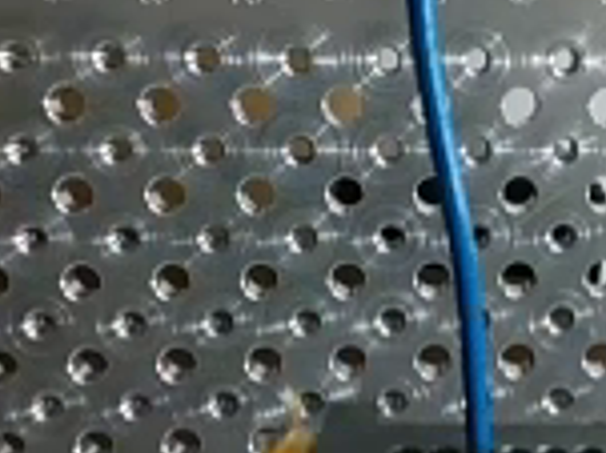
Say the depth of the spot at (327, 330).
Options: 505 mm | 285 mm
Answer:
285 mm
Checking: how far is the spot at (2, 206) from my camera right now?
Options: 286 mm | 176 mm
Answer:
286 mm
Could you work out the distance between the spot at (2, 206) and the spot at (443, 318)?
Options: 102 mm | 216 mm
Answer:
102 mm
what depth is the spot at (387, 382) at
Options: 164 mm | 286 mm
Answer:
286 mm
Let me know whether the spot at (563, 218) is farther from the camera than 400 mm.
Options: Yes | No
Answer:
No
